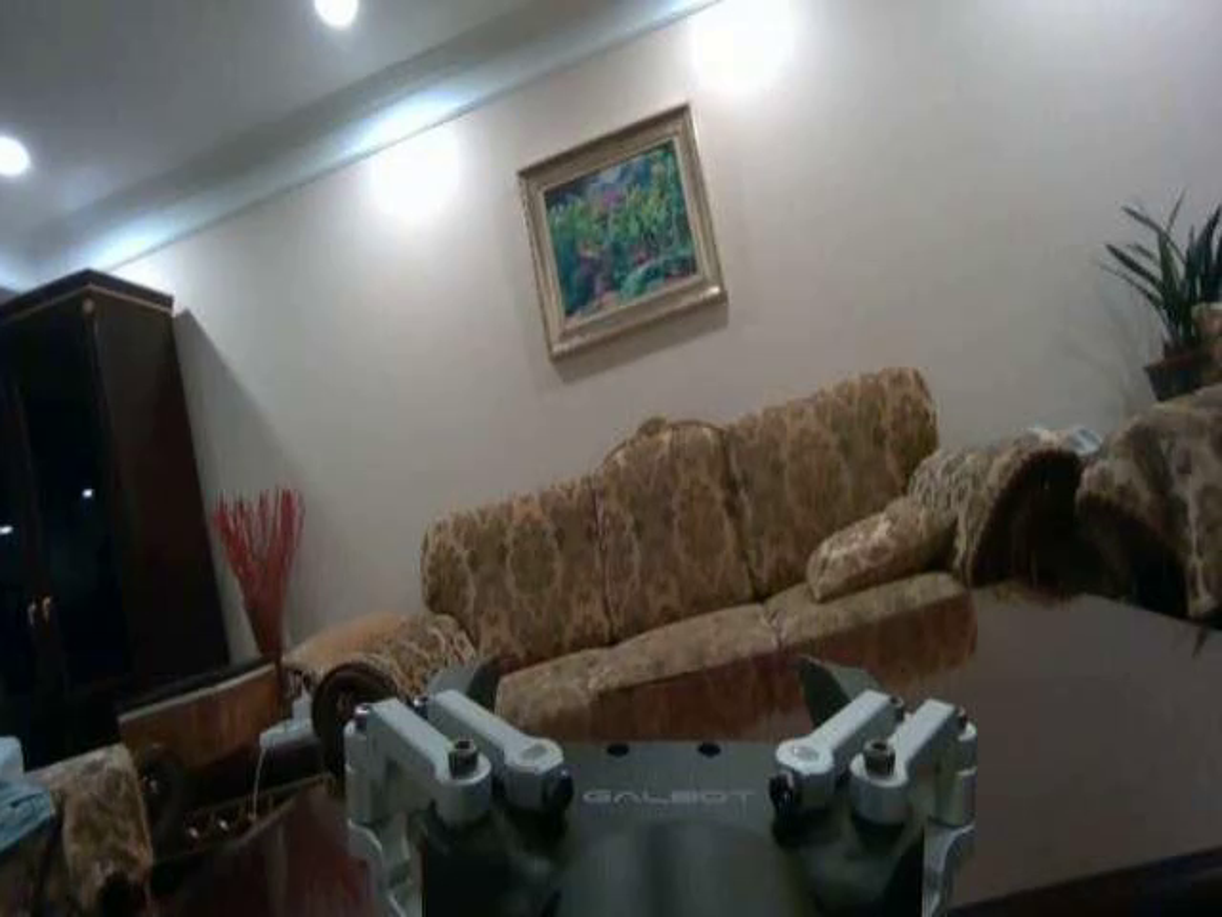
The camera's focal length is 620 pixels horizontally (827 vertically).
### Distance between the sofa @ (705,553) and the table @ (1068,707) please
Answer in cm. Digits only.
161.9

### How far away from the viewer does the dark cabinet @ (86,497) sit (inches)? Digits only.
104.4

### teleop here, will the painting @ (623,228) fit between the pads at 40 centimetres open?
nope

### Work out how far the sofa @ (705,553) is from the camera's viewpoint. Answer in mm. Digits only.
2346

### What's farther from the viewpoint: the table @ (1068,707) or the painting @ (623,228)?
painting

